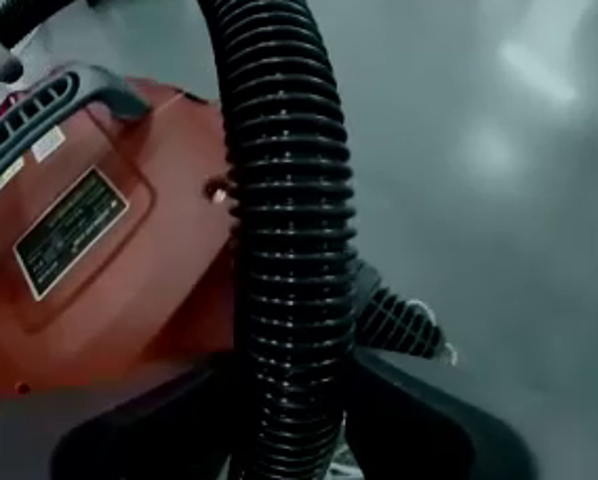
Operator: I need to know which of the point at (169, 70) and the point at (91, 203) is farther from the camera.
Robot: the point at (169, 70)
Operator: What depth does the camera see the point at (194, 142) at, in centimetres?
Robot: around 14.7 cm
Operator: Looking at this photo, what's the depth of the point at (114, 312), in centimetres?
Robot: around 11.5 cm
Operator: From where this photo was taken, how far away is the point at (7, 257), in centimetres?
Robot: around 12.5 cm
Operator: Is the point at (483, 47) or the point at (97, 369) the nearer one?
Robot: the point at (97, 369)
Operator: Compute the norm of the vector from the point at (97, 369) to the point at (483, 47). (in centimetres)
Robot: around 109.8 cm
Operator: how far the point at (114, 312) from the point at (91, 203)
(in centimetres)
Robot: around 5.6 cm
